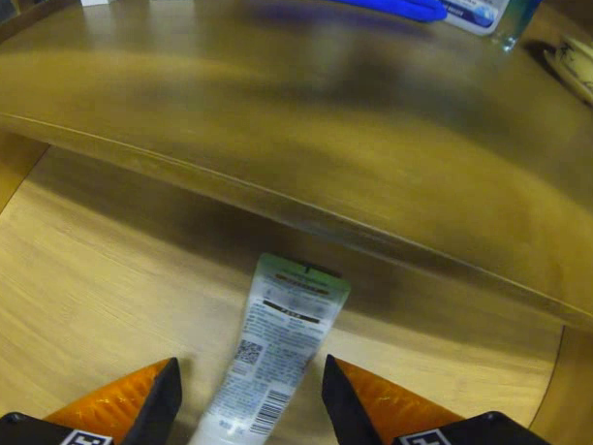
**Question:** ok so the spot at (16,219) and the spot at (281,83), which one is further away from the camera in this shot
**Answer:** I think the spot at (16,219).

**Question:** distance from camera to the spot at (46,383) (cm)?
**Answer:** Somewhere near 12.6 centimeters.

**Question:** Is the spot at (299,363) in front of the spot at (172,50), as seen from the camera?
**Answer:** No

**Question:** Tell me the distance between the camera and the spot at (138,295). (in cm)
**Answer:** Looks like 16.7 centimeters.

**Question:** How far is the spot at (3,180) from where the picture was taken (cm)?
**Answer:** It's about 16.2 centimeters away.

